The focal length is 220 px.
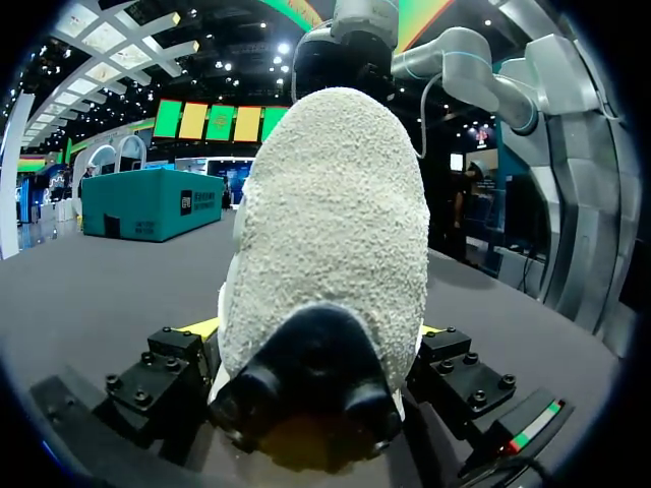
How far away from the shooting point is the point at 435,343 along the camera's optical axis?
6.7cm

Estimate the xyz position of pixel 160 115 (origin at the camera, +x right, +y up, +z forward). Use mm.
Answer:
(-4252, 3444, 3810)

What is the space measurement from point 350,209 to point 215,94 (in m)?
6.404

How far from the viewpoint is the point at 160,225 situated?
1.055ft

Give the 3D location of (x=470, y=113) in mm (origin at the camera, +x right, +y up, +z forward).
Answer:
(3425, 2941, 3271)

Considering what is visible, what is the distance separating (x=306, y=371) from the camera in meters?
0.044

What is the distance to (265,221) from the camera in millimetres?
53

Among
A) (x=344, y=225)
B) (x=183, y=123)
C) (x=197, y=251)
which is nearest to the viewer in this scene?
(x=344, y=225)

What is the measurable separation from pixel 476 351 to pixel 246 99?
6.327 meters

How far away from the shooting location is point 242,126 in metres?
4.942

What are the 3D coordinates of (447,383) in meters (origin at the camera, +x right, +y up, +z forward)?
(0.040, -0.044, 0.048)

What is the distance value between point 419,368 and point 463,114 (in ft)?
18.283

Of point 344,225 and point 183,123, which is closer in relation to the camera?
point 344,225

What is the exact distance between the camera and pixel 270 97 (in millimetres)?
4731

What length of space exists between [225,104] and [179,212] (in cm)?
591.7

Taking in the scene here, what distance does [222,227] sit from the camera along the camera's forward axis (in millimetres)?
545

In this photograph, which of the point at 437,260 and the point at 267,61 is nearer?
the point at 437,260

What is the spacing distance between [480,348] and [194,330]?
19.3 cm

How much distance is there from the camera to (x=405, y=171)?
0.056 m

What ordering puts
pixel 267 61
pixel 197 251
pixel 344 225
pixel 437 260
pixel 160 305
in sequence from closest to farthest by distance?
pixel 344 225 < pixel 160 305 < pixel 197 251 < pixel 437 260 < pixel 267 61

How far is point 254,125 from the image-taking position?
5.013 metres

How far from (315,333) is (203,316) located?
0.140 meters

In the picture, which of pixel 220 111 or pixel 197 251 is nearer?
pixel 197 251
